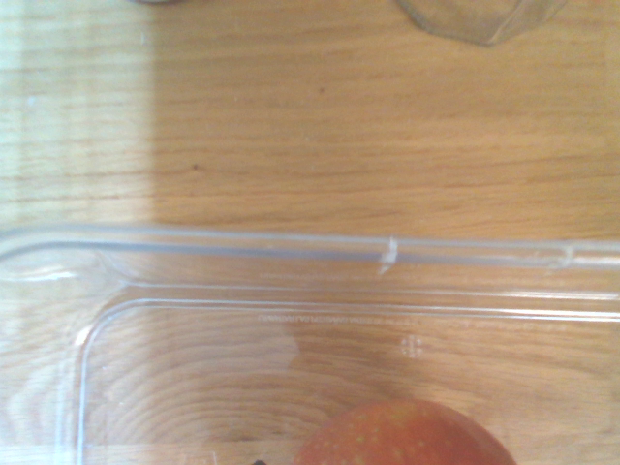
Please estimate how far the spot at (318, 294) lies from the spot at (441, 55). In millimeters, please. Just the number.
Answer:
99
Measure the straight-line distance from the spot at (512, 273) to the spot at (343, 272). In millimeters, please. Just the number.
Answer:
62
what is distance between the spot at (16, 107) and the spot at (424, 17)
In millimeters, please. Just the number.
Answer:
150
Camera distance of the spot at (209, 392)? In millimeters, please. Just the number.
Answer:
204
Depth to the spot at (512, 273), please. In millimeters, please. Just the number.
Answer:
215
